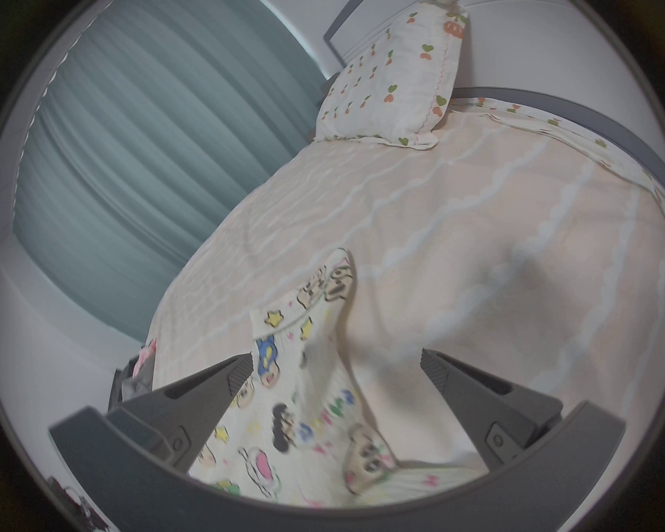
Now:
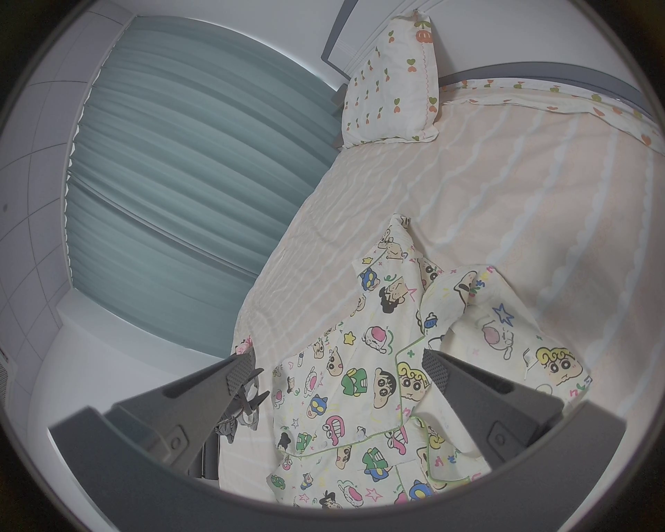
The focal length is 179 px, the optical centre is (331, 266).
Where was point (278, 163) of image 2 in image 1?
[239, 139]
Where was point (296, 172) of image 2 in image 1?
[257, 154]
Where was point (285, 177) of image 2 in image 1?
[243, 157]
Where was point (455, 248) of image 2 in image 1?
hidden
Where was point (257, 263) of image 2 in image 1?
[189, 246]
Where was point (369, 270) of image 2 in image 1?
[270, 340]
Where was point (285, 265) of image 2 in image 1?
[206, 263]
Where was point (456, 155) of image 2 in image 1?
[465, 177]
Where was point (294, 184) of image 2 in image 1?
[250, 168]
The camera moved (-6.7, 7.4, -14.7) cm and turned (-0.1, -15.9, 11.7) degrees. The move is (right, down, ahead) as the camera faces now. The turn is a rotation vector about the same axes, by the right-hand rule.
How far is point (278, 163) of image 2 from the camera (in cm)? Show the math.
Match in image 1: (239, 139)
Lens distortion: too large to triangulate
Depth ≈ 122.3 cm
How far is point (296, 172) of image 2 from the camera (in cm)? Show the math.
Match in image 1: (257, 154)
Lens distortion: too large to triangulate
Depth ≈ 129.4 cm
